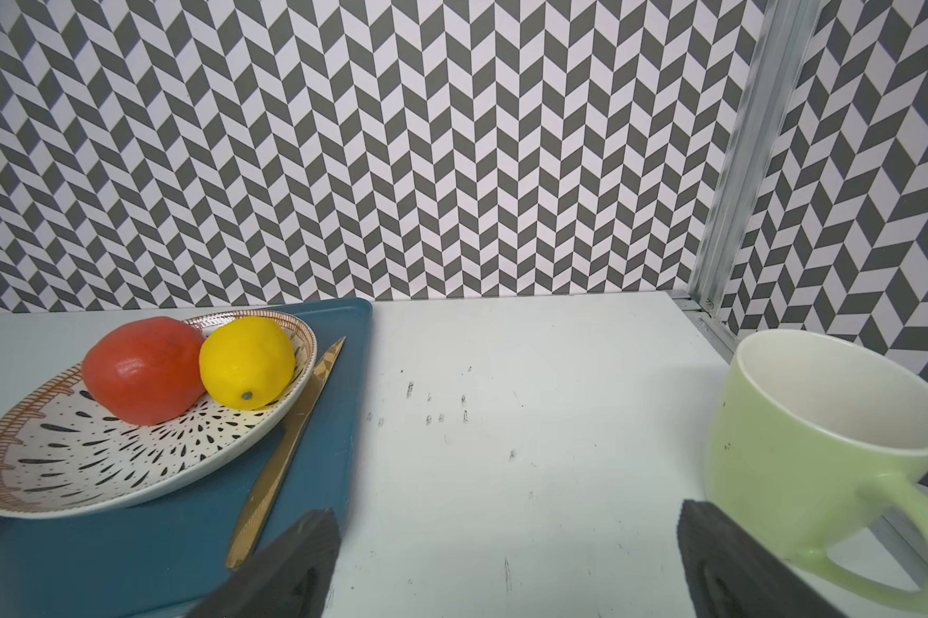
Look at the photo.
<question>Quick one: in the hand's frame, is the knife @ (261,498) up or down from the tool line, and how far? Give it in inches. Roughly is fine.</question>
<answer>5 in down</answer>
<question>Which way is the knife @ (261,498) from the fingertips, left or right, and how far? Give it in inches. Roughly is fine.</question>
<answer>5 in to the left</answer>
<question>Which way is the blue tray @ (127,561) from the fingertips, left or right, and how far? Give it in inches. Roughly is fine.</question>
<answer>8 in to the left</answer>
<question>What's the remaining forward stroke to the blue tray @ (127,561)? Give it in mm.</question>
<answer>60 mm</answer>
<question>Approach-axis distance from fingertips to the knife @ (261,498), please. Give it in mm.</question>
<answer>90 mm</answer>
